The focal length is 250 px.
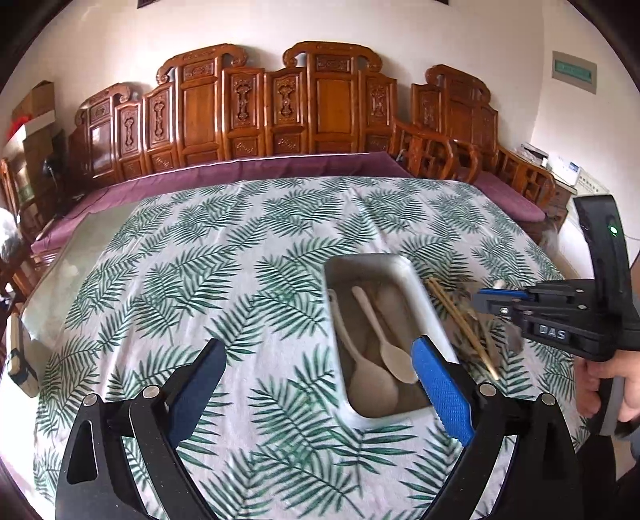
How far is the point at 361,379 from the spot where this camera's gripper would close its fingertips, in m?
0.131

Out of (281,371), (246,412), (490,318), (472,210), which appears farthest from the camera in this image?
(472,210)

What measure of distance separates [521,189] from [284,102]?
143.2 centimetres

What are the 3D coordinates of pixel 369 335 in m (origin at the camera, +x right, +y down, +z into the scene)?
(0.062, 0.077, 0.291)

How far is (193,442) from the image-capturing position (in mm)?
183

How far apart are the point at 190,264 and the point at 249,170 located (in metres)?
0.734

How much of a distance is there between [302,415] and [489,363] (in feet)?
0.795

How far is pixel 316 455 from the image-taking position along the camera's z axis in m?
0.189

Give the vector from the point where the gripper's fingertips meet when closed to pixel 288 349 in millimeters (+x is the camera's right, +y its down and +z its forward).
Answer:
(-36, 55, 146)

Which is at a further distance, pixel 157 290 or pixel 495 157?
pixel 495 157

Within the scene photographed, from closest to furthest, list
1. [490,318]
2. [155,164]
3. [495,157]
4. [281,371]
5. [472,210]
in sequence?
1. [281,371]
2. [490,318]
3. [472,210]
4. [155,164]
5. [495,157]

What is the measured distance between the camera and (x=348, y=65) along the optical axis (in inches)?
36.38

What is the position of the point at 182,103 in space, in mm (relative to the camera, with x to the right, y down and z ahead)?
(-714, -876, 905)

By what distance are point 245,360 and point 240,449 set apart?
0.346ft

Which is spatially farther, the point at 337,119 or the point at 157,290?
the point at 337,119

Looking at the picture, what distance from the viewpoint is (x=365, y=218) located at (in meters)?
0.490

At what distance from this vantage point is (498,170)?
1216mm

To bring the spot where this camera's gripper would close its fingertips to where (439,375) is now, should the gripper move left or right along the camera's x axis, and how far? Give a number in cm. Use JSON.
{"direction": "right", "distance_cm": 5.1}

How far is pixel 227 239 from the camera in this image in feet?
1.392

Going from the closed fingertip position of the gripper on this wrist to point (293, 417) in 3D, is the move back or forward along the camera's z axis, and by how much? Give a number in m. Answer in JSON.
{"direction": "forward", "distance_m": 0.088}

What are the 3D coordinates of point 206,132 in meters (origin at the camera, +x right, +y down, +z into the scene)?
(-0.581, -0.718, 1.015)

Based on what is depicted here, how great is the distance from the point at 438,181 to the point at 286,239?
1.812 ft

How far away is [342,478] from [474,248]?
0.473 metres

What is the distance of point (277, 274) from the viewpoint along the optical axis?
365 millimetres

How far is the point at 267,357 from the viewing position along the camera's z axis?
268 millimetres

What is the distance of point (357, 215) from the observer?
496mm
